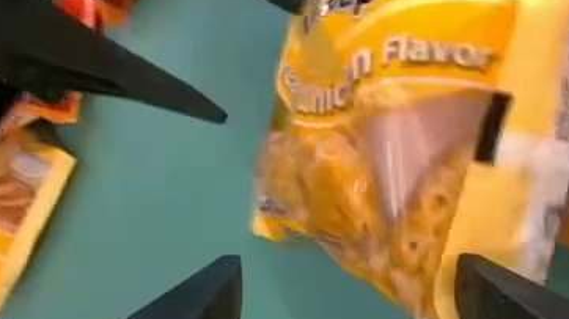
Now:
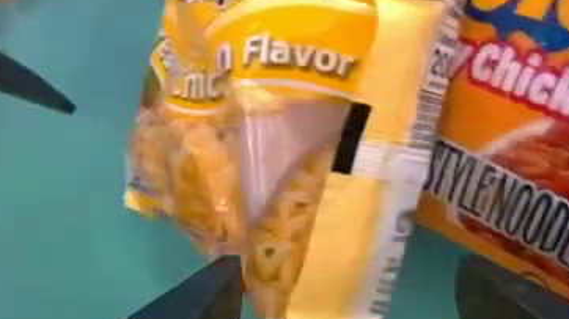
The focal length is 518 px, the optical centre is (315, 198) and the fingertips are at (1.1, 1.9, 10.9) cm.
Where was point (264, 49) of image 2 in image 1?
[403, 48]
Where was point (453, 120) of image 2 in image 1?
out of view
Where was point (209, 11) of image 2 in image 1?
[344, 23]
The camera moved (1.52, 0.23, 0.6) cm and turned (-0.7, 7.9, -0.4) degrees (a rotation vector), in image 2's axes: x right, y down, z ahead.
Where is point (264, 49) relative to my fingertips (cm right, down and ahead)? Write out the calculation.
Match in image 1: (403, 48)
Lens distortion: small
With the camera's turn undone = (403, 48) rotated by (0.7, -7.9, 0.4) degrees = (332, 44)
Parallax in x = 332 - 264 = 68 px
Pixels from centre = 332 - 315 = 17 px
Depth = (focal length * move right - pixels from centre * move ahead) / parallax = (518 * 1.52 - 17 * 0.6) / 68 = (787.36 - 10.2) / 68 = 777.16 / 68 = 11.4 cm
Right of the camera = (x - centre x) * depth / focal length = (264 - 315) * 11.4 / 518 = -1.1 cm
Down from the camera = (y - centre y) * depth / focal length = (49 - 198) * 11.4 / 518 = -3.3 cm
Offset = (right, down, depth) - fingertips = (-1.1, -3.3, 11.4) - (1.1, 1.9, 10.9) = (-2.2, -5.2, 0.5) cm
Would closing now pinch that exact spot? no
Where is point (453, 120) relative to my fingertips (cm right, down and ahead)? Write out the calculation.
Match in image 1: out of view, so can't triangulate
Depth ~ 12.1 cm
Right of the camera = (x - centre x) * depth / focal length = (453 - 315) * 12.1 / 518 = 3.2 cm
Down from the camera = (y - centre y) * depth / focal length = (120 - 198) * 12.1 / 518 = -1.8 cm
Offset = (right, down, depth) - fingertips = (3.2, -1.8, 12.1) - (1.1, 1.9, 10.9) = (2.1, -3.7, 1.2) cm
Would closing now pinch that exact spot? no
